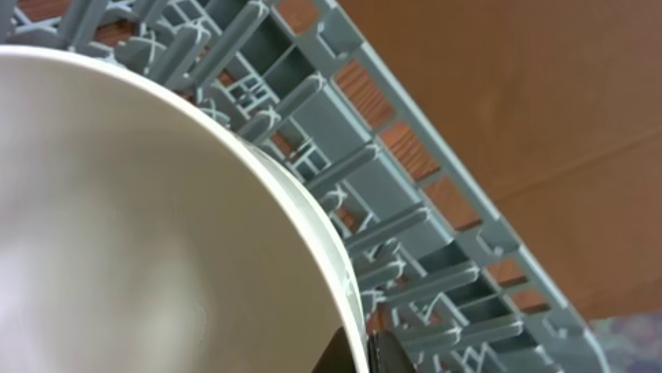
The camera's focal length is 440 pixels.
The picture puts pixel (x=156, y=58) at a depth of 0.253 m.
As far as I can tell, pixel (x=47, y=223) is 0.123 m from the camera.
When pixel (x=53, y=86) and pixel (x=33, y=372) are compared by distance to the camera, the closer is pixel (x=53, y=86).
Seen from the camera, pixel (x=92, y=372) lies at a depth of 0.129 m.
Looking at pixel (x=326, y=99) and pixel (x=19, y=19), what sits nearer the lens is pixel (x=19, y=19).
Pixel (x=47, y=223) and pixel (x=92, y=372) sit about 0.044 m from each other.
